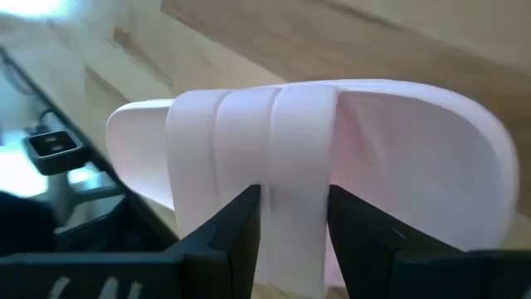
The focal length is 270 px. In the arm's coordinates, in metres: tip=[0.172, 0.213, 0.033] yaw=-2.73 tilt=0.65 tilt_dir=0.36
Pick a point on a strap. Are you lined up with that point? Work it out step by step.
Strap: pixel (289, 166)
Spot straight below the gripper: (296, 196)
Error right in the picture ≈ -0.001 m
Error up in the picture ≈ 0.013 m
Picture right, in the arm's axes = (cos(yaw), sin(yaw)) = (cos(-2.73), sin(-2.73)) = (-0.916, -0.400)
Picture up, in the arm's axes = (-sin(yaw), cos(yaw)) = (0.400, -0.916)
Move = error right × picture right + error up × picture up = -0.001 × (-0.916, -0.400) + 0.013 × (0.400, -0.916) = (0.006, -0.012) m
Goal = tip + move = (0.172, 0.213) + (0.006, -0.012) = (0.178, 0.201) m
Distance to move = √(0.006² + (-0.012)²) = 0.013 m
Lined up (within 0.02 m)? 0.013 < 0.02, so yes
